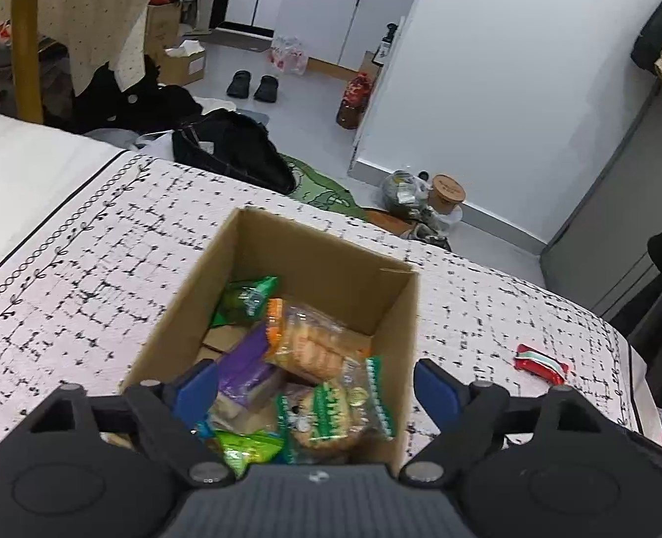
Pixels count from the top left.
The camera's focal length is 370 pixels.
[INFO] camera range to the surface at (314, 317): 31.8 cm
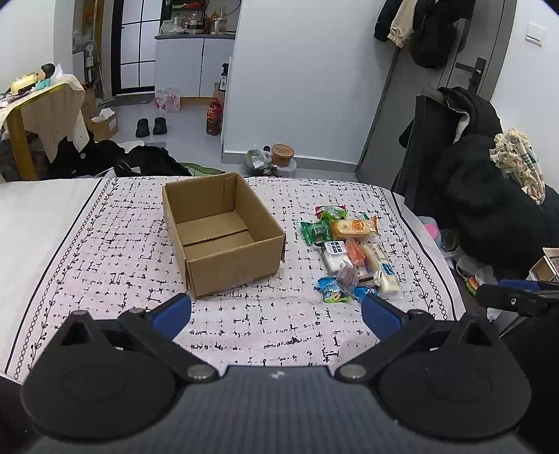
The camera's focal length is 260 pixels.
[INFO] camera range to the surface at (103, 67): 213.9 cm
